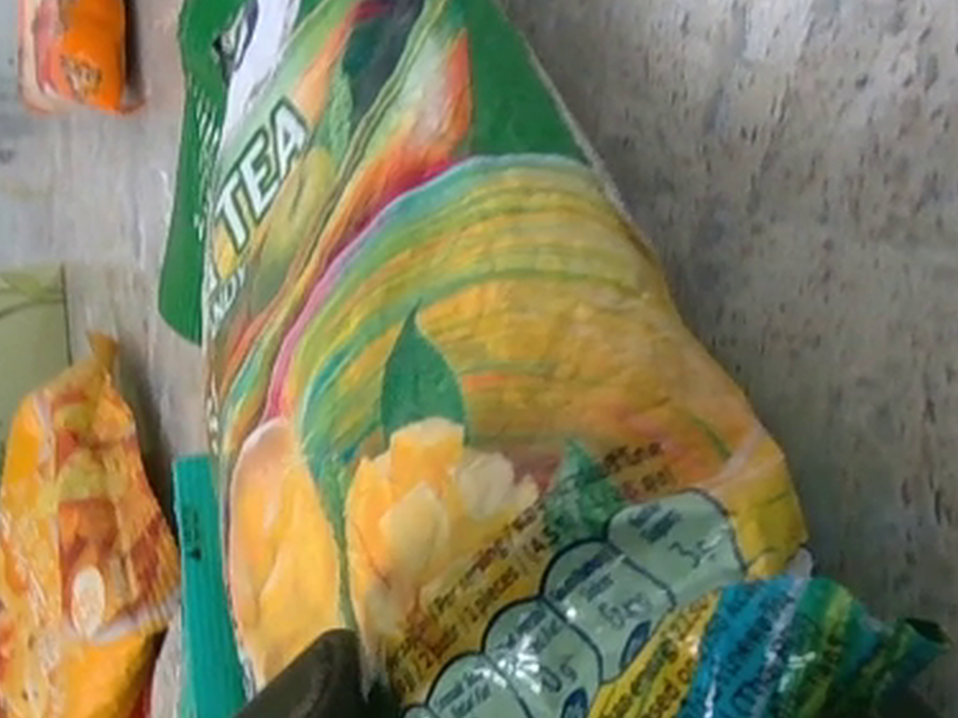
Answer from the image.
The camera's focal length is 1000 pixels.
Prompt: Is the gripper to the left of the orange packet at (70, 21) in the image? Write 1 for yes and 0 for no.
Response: 0

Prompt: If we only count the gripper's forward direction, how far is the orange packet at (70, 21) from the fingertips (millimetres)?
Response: 230

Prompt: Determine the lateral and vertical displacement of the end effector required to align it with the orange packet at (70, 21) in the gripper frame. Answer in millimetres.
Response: left 150, up 23

